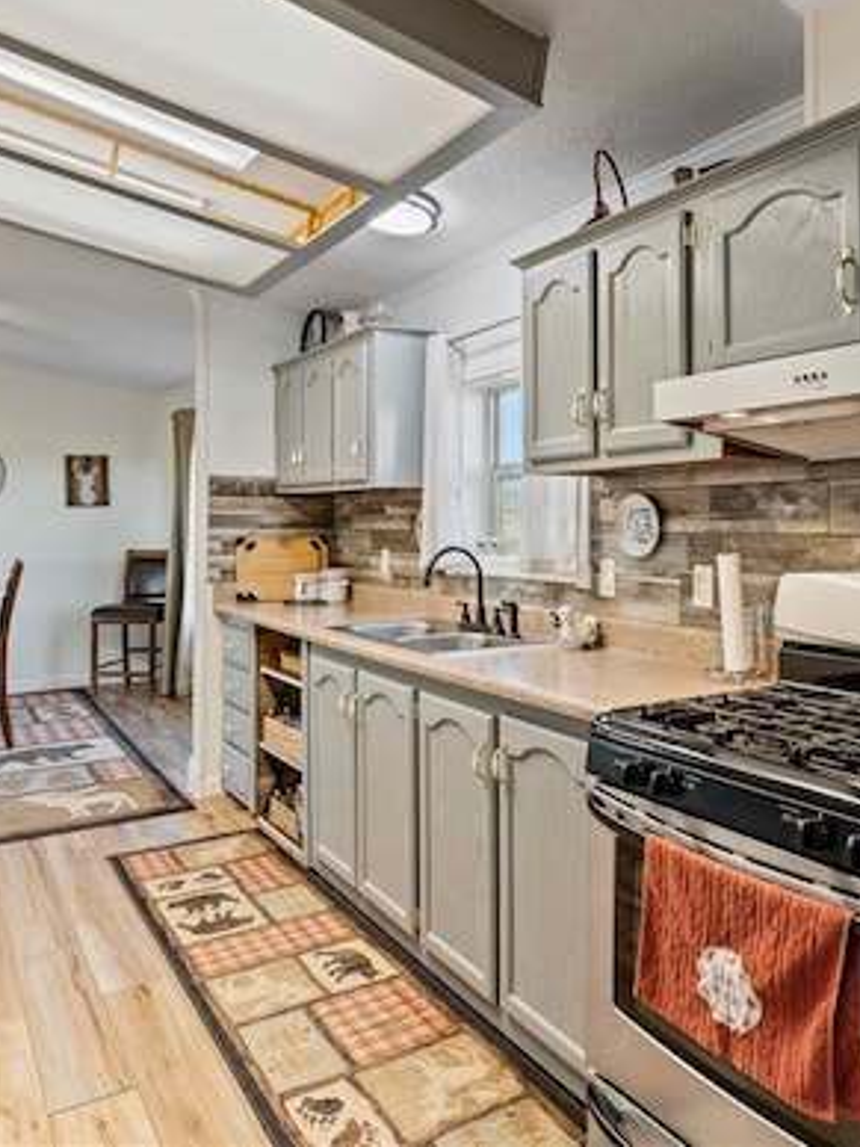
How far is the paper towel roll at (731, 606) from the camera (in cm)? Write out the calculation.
Endpoints: (730, 551), (738, 677)
Real size: about 30.2 cm
Size in pixels = sqrt((738 - 730)^2 + (677 - 551)^2) = 126 px
Focal length: about 880 px
Distance = focal length * real size / size in pixels = 880 * 30.2 / 126 = 210.9 cm
